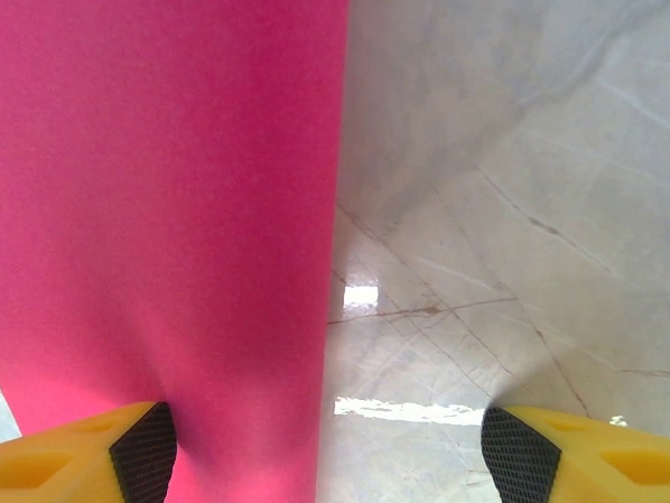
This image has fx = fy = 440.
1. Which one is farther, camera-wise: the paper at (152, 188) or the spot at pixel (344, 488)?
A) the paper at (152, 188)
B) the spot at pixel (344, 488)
B)
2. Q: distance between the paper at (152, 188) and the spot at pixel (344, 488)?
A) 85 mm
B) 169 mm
A)
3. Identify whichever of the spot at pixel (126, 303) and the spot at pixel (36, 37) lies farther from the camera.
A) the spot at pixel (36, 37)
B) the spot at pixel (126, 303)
B)
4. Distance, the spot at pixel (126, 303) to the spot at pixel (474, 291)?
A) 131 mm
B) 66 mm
B)
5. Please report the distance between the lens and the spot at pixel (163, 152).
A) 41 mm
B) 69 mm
B)
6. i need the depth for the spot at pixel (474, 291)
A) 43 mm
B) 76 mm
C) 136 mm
B)
